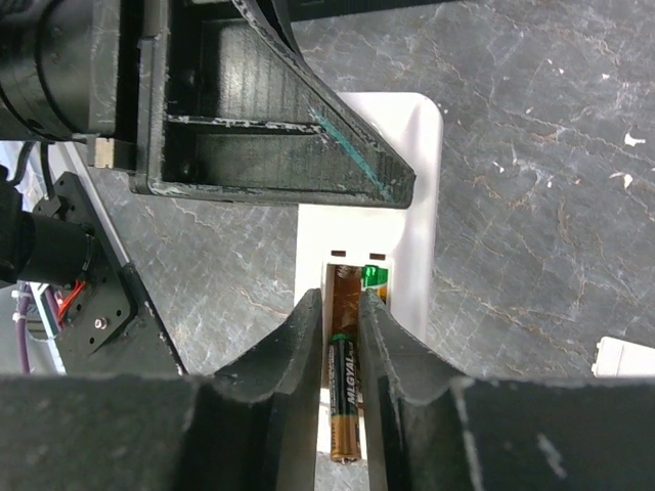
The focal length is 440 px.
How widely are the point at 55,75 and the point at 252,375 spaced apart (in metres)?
0.147

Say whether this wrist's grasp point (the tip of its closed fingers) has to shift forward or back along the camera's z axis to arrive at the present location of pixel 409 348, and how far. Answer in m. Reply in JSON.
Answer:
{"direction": "back", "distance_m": 0.057}

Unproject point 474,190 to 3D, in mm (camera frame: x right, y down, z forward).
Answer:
(99, -37, 293)

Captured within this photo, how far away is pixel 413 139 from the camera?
0.474 ft

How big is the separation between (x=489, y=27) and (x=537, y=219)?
14.6cm

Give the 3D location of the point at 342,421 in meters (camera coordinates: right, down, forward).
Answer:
(0.005, 0.054, 0.134)

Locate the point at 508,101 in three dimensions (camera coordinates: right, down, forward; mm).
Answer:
(123, -97, 294)

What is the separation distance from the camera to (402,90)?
332 millimetres

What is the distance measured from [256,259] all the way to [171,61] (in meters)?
0.233

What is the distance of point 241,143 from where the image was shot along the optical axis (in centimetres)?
14.9

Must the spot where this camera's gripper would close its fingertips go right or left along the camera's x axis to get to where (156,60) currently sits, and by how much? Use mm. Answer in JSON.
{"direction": "left", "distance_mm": 58}

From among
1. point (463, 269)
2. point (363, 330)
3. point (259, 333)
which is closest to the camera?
point (363, 330)

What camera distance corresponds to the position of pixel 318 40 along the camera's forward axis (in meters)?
0.379

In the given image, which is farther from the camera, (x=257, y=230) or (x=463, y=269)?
(x=257, y=230)

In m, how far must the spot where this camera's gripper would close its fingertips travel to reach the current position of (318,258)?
0.016

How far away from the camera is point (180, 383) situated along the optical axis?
35 mm

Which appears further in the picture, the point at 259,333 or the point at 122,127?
the point at 259,333

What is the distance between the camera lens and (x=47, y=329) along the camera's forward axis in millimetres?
460

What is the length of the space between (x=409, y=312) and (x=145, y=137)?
103 mm

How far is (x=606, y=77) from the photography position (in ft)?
0.883

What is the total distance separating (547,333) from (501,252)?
56mm

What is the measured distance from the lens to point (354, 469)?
292 mm

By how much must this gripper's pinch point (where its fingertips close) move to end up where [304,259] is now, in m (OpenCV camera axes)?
(-0.013, -0.012, 0.009)

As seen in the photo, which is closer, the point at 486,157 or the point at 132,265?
the point at 486,157

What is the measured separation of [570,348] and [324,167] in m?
0.197

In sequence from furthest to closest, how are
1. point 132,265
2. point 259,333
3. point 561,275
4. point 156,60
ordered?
point 132,265 > point 259,333 > point 561,275 > point 156,60

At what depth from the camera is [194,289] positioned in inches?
15.15
